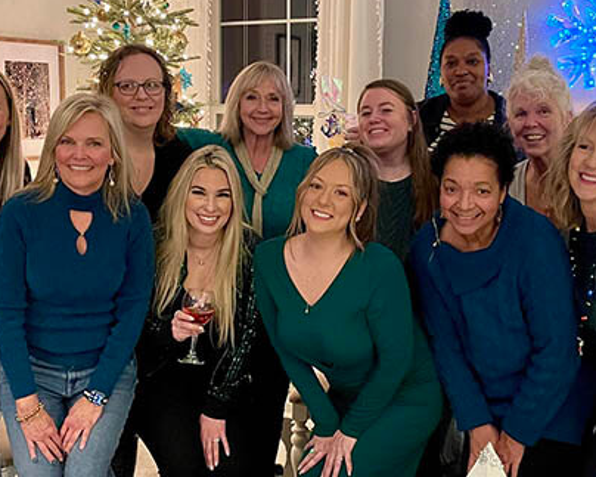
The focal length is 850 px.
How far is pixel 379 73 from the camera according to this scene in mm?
5330

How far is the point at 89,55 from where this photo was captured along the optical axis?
15.1 ft

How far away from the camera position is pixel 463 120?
3190 mm

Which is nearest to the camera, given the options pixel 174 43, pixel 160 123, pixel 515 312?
pixel 515 312

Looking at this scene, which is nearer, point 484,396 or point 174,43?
point 484,396

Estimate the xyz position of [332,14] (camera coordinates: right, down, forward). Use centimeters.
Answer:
(22, -143, 541)

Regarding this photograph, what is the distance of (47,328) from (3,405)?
0.81 ft

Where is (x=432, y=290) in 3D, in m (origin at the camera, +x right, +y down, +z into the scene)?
(0.37, 0.14, 2.31)

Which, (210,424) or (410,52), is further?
(410,52)

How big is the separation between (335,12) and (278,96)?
2.75 metres

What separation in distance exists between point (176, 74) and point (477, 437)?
317 centimetres

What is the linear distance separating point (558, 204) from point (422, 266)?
40cm

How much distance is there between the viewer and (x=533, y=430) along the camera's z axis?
2207mm

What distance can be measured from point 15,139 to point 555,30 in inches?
132

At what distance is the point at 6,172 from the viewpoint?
2427 mm

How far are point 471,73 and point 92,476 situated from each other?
1965 mm

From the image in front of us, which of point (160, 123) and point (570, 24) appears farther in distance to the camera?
point (570, 24)

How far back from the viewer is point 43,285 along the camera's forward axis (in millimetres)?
2253

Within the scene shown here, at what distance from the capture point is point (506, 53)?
191 inches

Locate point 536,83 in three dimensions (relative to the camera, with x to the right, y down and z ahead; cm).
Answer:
(78, -51, 279)

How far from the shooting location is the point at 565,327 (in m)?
2.18

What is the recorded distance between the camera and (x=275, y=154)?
2.87 metres

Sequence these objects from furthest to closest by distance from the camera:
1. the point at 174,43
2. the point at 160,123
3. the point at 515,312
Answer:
the point at 174,43 > the point at 160,123 > the point at 515,312
